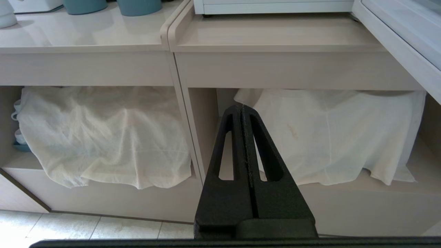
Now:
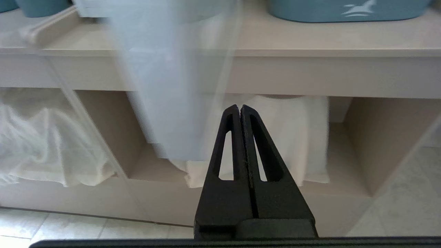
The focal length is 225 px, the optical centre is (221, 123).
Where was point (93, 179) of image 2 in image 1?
[168, 181]
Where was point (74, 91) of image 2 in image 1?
[188, 88]
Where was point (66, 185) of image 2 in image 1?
[139, 187]
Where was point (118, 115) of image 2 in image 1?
[203, 115]
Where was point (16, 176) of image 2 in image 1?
[87, 178]
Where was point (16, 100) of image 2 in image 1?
[90, 100]
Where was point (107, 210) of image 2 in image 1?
[166, 213]
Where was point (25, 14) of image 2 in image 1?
[122, 13]
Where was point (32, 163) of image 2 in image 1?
[102, 165]
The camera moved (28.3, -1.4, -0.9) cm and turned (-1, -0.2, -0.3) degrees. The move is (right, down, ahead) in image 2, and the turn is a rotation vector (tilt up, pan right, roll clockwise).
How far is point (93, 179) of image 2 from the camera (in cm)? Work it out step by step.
Same point in image 1: (168, 181)
Lens distortion: small
Without the rotation = (168, 181) rotated by (1, 0.2, 0.3) degrees = (169, 177)
Disparity in x = 169 - 93 = 76 px
Pixels from centre = 169 - 221 = -52 px
Depth = (focal length · move right - pixels from centre · move ahead) / disparity = (225 · 28.3 - (-52) · (-0.9)) / 76 = (6367.5 - 46.8) / 76 = 6320.7 / 76 = 83.2 cm
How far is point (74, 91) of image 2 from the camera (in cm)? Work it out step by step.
Same point in image 1: (188, 88)
Lens distortion: small
Without the rotation = (188, 88) rotated by (1, 0.2, 0.3) degrees = (189, 84)
Disparity in x = 189 - 74 = 115 px
Pixels from centre = 189 - 221 = -32 px
Depth = (focal length · move right - pixels from centre · move ahead) / disparity = (225 · 28.3 - (-32) · (-0.9)) / 115 = (6367.5 - 28.8) / 115 = 6338.7 / 115 = 55.1 cm
